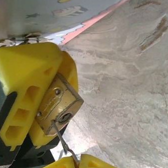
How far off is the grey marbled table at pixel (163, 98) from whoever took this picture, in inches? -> 4.1 in
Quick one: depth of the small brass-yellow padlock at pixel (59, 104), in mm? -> 108 mm
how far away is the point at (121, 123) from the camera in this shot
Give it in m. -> 0.148 m
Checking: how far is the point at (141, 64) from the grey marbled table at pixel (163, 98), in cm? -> 2.3 cm
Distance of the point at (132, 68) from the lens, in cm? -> 12.3 cm
